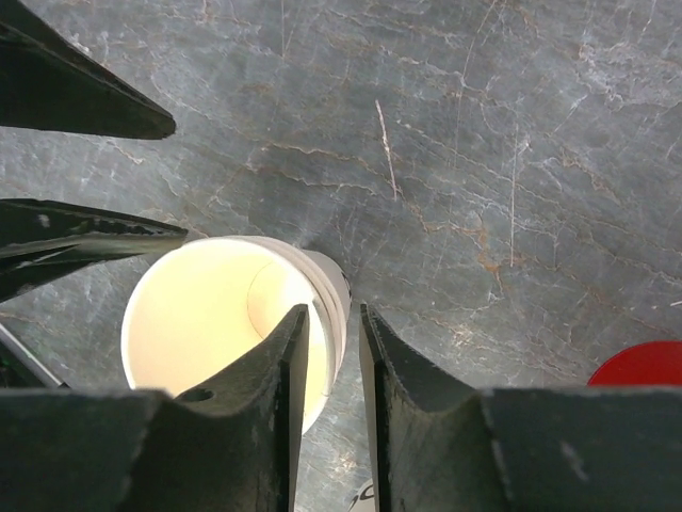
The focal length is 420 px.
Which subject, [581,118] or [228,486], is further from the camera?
[581,118]

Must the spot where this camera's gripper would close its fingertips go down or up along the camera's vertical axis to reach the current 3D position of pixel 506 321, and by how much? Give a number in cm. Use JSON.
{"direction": "down", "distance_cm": 2.3}

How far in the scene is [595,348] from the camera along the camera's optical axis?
27.1 cm

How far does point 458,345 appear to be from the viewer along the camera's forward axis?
0.287 m

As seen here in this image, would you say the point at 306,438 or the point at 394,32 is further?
the point at 306,438

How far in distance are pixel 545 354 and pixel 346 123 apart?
20.7 centimetres

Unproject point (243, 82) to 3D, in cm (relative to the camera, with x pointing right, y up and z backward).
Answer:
(-7.0, 12.7, -30.2)

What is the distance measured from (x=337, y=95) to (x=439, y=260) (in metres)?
0.135

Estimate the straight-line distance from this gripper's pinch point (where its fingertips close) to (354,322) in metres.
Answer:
0.153

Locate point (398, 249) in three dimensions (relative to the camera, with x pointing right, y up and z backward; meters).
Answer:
(0.041, 0.005, -0.290)

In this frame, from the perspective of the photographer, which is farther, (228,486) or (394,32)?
(394,32)

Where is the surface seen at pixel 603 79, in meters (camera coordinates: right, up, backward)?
(0.167, 0.112, -0.260)

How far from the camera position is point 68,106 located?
0.413 ft

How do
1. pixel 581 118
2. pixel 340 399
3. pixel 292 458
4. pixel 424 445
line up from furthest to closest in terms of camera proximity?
pixel 340 399
pixel 581 118
pixel 292 458
pixel 424 445

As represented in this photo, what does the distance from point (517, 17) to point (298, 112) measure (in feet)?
0.511

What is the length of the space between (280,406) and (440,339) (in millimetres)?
219

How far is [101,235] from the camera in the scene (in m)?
0.111

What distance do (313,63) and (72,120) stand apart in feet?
0.641

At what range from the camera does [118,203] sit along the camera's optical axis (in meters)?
0.326

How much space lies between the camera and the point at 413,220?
0.941 ft

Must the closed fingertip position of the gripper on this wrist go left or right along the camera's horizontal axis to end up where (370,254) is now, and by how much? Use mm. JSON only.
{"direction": "right", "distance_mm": 24}

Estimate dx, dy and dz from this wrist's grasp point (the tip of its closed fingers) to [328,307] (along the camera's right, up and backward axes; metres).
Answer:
(-0.002, 0.001, -0.016)

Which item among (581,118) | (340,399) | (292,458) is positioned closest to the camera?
(292,458)

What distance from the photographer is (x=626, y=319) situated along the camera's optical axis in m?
0.267

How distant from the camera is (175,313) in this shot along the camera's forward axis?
0.190 meters

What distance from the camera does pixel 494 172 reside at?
0.904 feet

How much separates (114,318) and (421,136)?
0.276 m
